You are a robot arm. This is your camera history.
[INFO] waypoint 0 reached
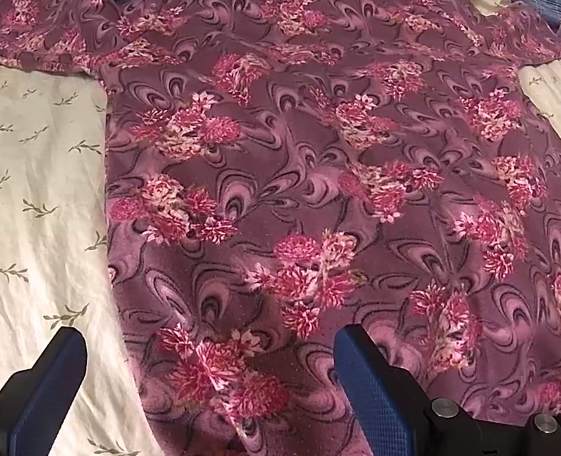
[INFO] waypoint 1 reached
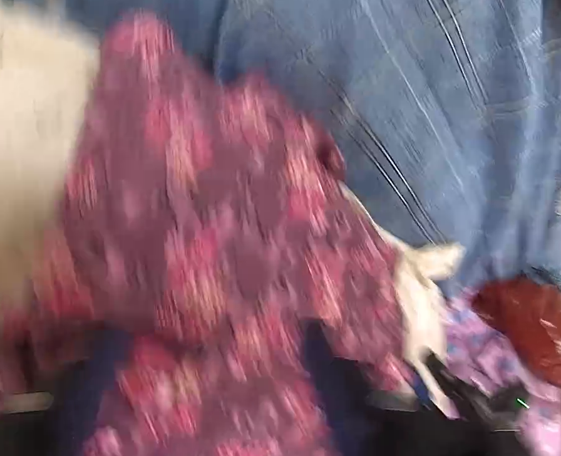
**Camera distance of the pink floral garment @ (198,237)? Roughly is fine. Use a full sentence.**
Measured from the camera, the pink floral garment @ (198,237) is 20 centimetres away.

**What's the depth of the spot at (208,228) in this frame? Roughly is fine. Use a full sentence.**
The range from the camera to the spot at (208,228) is 20 centimetres.

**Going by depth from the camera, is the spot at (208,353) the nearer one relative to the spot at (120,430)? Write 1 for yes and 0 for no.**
0

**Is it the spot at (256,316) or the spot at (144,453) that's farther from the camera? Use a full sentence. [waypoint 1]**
Comparing the spot at (256,316) with the spot at (144,453), the object at greater depth is the spot at (256,316).

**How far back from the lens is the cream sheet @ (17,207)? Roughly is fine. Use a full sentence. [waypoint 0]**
The cream sheet @ (17,207) appears at a camera distance of 24 centimetres.

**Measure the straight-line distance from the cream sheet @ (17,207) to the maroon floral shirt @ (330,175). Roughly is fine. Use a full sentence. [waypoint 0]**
The straight-line distance between the cream sheet @ (17,207) and the maroon floral shirt @ (330,175) is 23 centimetres.

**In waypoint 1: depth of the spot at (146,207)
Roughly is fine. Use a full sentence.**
The spot at (146,207) lies at roughly 19 centimetres from the camera.

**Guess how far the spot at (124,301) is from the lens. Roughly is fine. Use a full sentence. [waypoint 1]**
The spot at (124,301) is at a depth of 17 centimetres.

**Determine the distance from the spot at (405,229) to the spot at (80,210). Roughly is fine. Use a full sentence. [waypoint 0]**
The segment joining the spot at (405,229) and the spot at (80,210) has a length of 22 centimetres.

